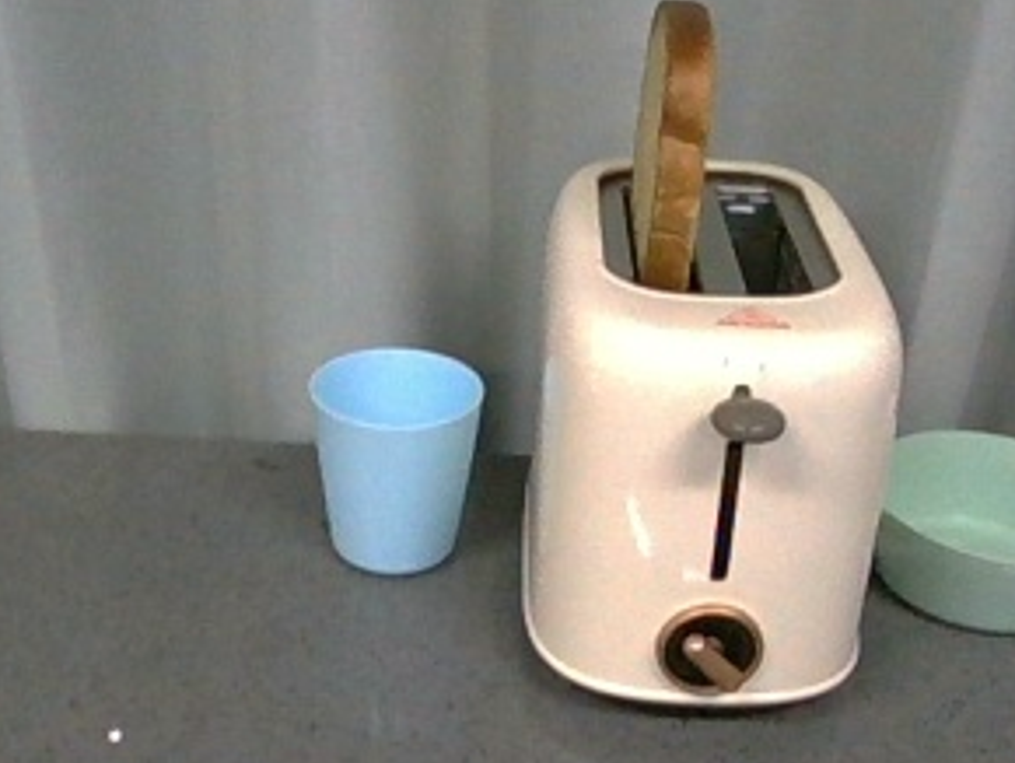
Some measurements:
1. To protect a centred gripper from the toaster at pixel 712,418, on which side should a bumper pad go, right or left?
Right
2. If this photo were cropped to just its right half, would most of the toaster at pixel 712,418 survive the crop?
Yes
